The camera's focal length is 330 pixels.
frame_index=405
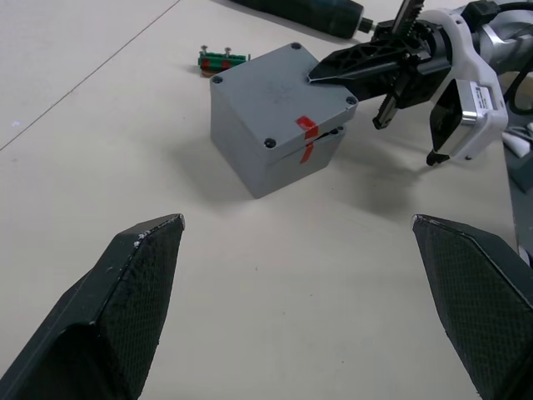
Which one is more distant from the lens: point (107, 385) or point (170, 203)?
point (170, 203)
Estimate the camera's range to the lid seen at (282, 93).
22.6 cm
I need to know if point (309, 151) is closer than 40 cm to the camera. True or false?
true
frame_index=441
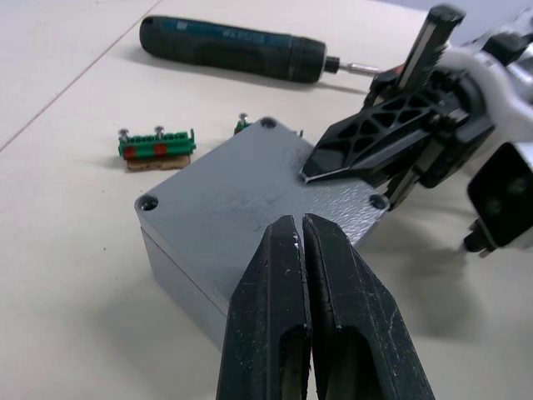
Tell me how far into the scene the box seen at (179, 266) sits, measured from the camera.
12.6 cm
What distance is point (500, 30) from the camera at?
18.2 cm
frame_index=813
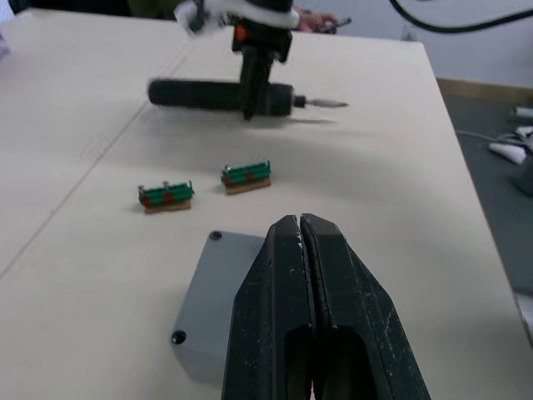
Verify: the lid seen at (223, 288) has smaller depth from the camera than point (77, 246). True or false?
true
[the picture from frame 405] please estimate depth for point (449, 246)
8.1 cm
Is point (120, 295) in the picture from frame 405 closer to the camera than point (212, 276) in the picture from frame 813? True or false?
true
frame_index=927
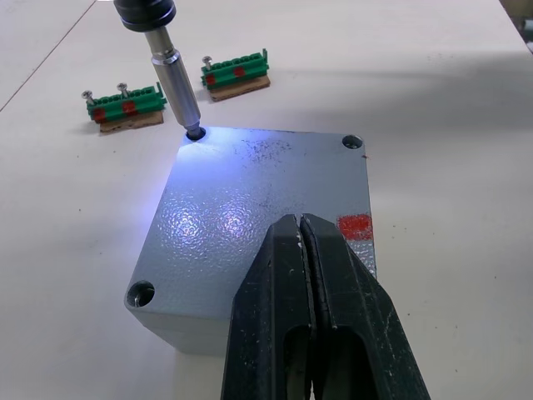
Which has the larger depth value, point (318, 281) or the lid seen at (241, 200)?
the lid seen at (241, 200)
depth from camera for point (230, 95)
23.9 cm
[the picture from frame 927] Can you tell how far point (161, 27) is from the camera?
10.7 cm
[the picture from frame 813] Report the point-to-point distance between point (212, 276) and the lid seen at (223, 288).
1.1 cm
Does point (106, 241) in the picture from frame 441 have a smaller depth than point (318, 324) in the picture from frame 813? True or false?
false
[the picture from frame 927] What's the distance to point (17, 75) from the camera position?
26.5 cm
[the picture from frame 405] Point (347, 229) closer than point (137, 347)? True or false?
false
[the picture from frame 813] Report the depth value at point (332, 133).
39.5 cm
